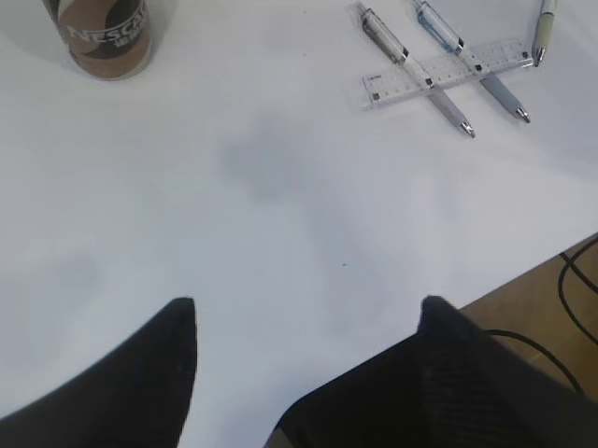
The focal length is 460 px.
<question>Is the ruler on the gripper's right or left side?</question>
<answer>right</answer>
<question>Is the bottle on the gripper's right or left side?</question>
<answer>left</answer>
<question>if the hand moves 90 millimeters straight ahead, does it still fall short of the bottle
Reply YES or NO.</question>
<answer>YES</answer>
